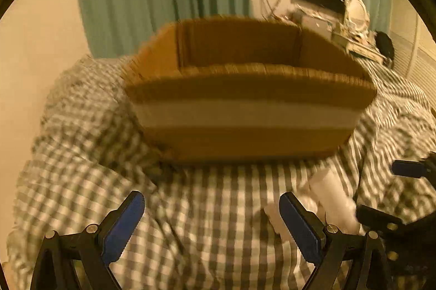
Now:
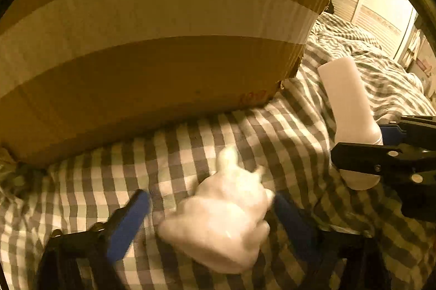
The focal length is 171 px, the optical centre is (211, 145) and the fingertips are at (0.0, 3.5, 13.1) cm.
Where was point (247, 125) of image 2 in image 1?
[315, 170]
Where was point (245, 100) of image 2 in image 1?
[316, 153]
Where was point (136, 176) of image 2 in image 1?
[251, 185]
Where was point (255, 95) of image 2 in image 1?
[322, 152]
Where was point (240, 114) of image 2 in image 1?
[312, 163]
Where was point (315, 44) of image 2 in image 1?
[367, 114]
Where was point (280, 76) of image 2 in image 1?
[337, 143]
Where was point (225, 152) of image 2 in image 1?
[302, 184]
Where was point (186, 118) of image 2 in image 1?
[284, 160]
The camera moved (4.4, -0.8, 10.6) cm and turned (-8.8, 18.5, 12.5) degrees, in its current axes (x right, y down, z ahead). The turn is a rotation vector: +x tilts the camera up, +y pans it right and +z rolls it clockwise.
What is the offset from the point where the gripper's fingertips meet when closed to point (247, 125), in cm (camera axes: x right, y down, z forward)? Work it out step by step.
Same point in image 1: (315, 170)
Lens distortion: too large to triangulate
Estimated depth ≈ 14.5 cm
Right of the camera = (x − centre x) × depth ÷ focal length = (247 − 211) × 14.5 ÷ 171 = 3.1 cm
Down from the camera = (y − centre y) × depth ÷ focal length = (125 − 145) × 14.5 ÷ 171 = -1.7 cm
Offset = (right, down, depth) − fingertips = (3.1, -1.7, 14.5) − (0.0, 3.5, 13.1) = (3.1, -5.2, 1.4) cm
Between the fingers? no
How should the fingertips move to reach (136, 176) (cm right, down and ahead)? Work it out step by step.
Same point in image 1: (251, 185)
Lens distortion: too large to triangulate
Estimated depth ≈ 11.2 cm
Right of the camera ≈ -5.4 cm
Down from the camera ≈ 2.2 cm
Offset = (right, down, depth) − fingertips = (-5.4, 2.2, 11.2) − (0.0, 3.5, 13.1) = (-5.4, -1.3, -1.9) cm
Between the fingers? no
